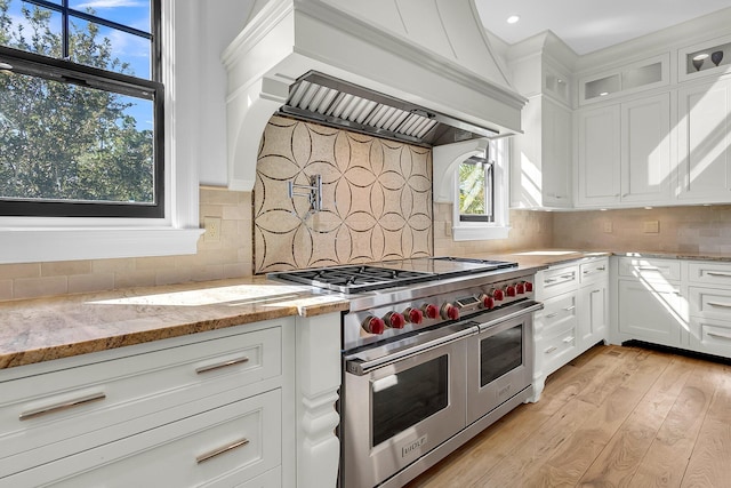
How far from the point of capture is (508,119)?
91.7 inches

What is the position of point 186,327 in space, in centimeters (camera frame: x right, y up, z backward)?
(-46, -21, -101)

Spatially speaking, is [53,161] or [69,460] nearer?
[69,460]

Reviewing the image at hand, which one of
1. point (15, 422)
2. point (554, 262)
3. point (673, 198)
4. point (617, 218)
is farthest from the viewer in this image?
point (617, 218)

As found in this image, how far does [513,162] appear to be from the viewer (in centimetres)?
369

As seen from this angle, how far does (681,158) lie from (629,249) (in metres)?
1.02

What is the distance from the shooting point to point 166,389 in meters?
1.02

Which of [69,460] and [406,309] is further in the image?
[406,309]

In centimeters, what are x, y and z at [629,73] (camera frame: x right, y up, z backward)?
(243, 156, -361)

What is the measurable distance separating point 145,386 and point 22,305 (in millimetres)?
618

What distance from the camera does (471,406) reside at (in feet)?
6.26

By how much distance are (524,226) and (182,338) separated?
3636 mm

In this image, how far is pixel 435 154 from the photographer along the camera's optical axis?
9.29 feet

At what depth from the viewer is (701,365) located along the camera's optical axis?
10.0 ft

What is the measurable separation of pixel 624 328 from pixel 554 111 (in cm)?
208

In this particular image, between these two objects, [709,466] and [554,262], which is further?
[554,262]

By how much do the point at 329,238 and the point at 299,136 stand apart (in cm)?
57

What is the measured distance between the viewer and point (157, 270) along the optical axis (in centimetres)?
163

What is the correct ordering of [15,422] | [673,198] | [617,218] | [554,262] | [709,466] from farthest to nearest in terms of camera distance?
[617,218], [673,198], [554,262], [709,466], [15,422]

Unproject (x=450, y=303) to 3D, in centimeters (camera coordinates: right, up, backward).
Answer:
(39, -27, -179)

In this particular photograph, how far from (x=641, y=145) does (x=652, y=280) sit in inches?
47.4

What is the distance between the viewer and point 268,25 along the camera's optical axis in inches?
56.8

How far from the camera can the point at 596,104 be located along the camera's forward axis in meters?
3.77
